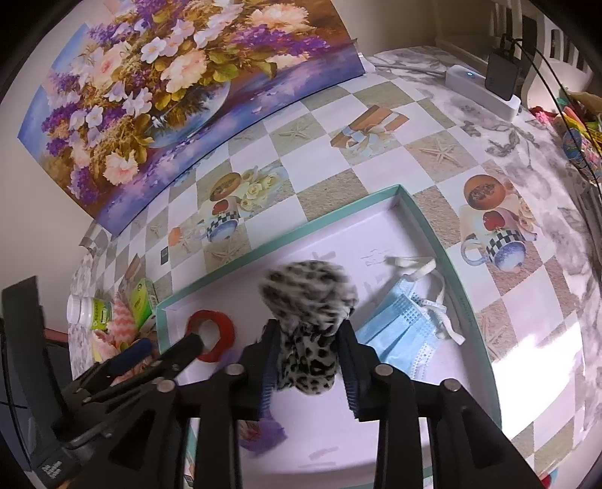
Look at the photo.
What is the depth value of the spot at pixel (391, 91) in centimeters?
about 24.0 cm
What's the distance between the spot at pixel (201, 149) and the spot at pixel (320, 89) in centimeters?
about 21.6 cm
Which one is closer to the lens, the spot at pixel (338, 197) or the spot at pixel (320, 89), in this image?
the spot at pixel (338, 197)
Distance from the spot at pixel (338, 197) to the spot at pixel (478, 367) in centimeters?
about 20.5 cm
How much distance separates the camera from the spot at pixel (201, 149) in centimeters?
about 32.4 cm
